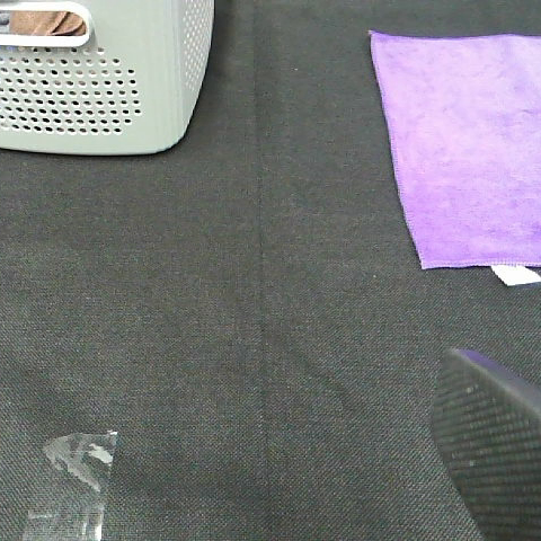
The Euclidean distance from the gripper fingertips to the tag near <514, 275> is 0.329 m.
